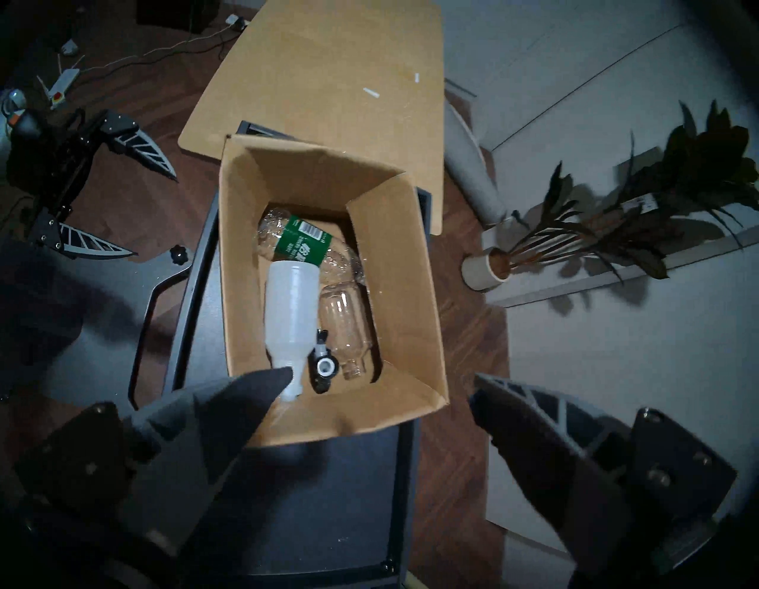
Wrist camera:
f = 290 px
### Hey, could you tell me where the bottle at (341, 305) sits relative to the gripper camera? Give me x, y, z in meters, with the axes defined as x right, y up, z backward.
-0.051, -0.020, -0.431

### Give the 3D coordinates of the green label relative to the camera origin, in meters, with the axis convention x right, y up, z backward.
-0.099, 0.069, -0.397

